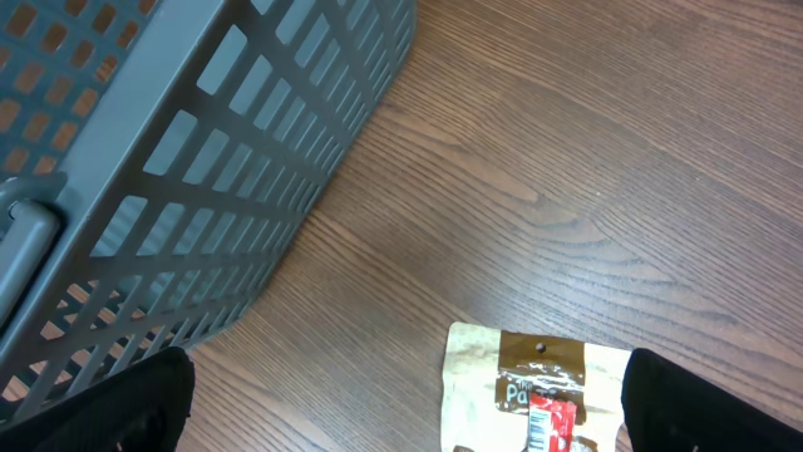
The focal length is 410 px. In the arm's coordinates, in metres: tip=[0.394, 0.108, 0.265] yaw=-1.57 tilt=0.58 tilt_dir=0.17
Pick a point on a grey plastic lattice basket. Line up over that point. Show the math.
Grey plastic lattice basket: pixel (188, 106)
Spot straight below the gripper: (435, 298)
Gap right in the image ~ -0.080 m
Gap up in the image ~ 0.080 m
Image right, in the arm's axes = (cos(yaw), sin(yaw)) = (cos(-1.57), sin(-1.57)) = (0.001, -1.000)
Image up, in the arm's axes = (-sin(yaw), cos(yaw)) = (1.000, 0.001)
Move = gap right * image right + gap up * image up = -0.080 * (0.001, -1.000) + 0.080 * (1.000, 0.001) = (0.080, 0.080) m
New position = tip + move = (0.394, 0.108) + (0.080, 0.080) = (0.474, 0.188) m
Length of the move = sqrt(0.080**2 + 0.080**2) = 0.113 m
Lined up before the move (within 0.02 m)? 0.113 >= 0.02, so no
